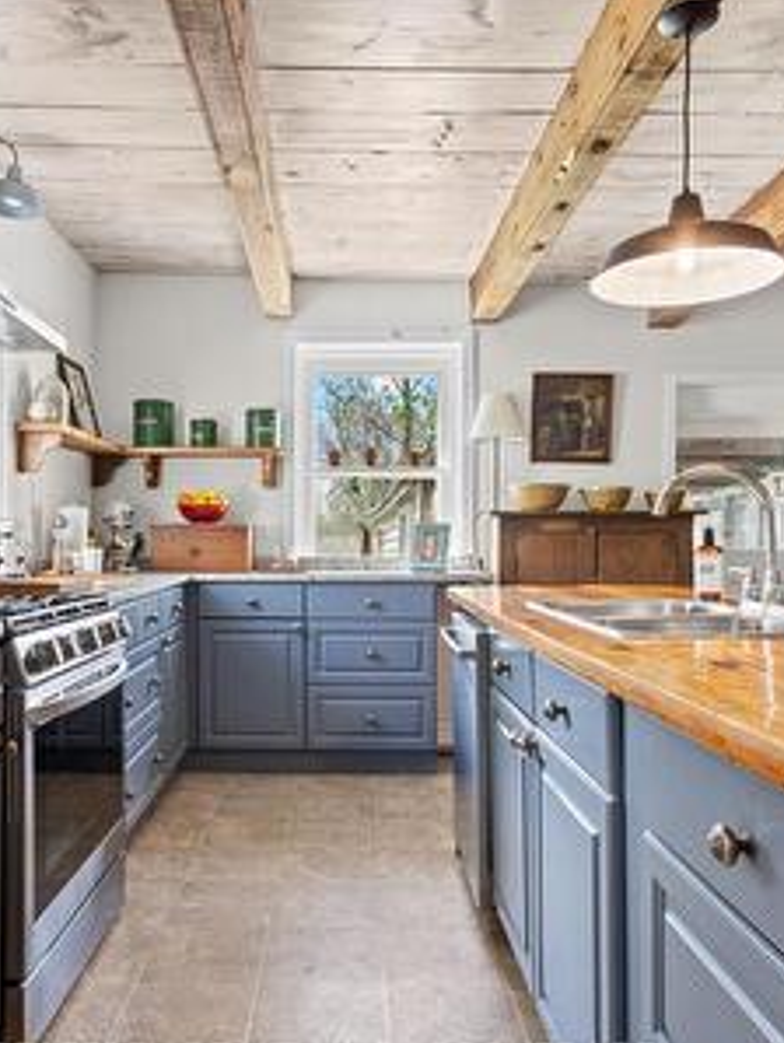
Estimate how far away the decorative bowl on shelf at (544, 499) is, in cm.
467.6
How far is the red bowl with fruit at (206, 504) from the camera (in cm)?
475.8
